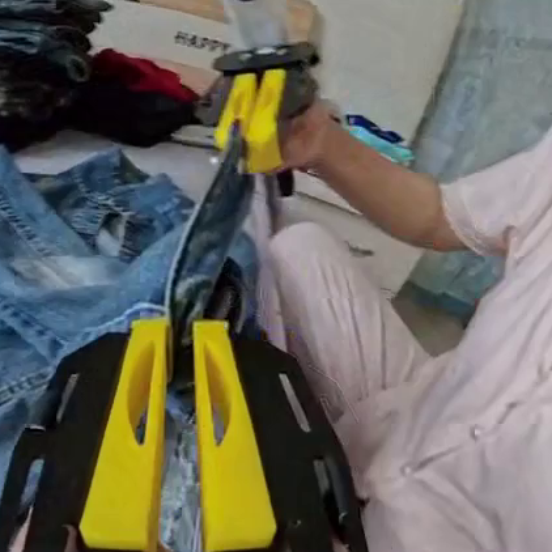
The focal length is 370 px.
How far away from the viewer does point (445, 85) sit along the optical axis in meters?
1.47

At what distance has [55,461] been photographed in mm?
61

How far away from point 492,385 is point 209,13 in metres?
1.33

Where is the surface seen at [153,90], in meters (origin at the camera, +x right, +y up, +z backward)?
(-0.301, 0.500, -0.879)

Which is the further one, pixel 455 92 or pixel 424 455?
pixel 455 92

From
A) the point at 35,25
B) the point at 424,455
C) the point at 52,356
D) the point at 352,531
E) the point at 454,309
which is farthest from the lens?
the point at 454,309

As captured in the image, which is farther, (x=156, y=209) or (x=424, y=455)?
(x=156, y=209)

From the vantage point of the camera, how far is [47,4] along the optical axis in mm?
507

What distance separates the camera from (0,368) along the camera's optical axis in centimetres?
25.4

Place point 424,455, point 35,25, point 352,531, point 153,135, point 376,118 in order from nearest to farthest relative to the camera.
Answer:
point 352,531 < point 424,455 < point 35,25 < point 153,135 < point 376,118

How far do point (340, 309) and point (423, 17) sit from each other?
1326 millimetres

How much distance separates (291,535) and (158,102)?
1.04 meters

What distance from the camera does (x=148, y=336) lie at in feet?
0.34

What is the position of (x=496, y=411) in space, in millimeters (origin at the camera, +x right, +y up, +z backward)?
(239, -132, -343)

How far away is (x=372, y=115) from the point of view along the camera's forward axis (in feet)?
4.71

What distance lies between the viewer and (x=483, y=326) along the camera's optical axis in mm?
408

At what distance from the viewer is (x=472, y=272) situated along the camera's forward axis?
90.09 inches

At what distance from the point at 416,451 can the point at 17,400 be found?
17.49 inches

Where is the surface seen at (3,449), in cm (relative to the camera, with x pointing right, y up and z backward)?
(-20.7, -13.5, -21.1)

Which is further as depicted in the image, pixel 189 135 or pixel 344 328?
pixel 189 135

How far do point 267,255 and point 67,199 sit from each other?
1.223 feet

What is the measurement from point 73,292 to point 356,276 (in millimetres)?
456

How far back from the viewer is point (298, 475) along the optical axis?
0.07 meters
